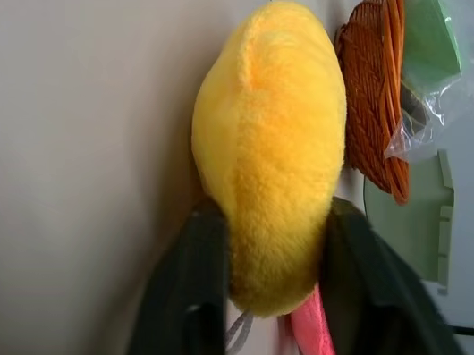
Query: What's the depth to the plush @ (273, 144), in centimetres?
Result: 7.7 centimetres
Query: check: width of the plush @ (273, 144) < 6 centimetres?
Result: yes
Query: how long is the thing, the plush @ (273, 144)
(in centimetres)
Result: 8.6 centimetres
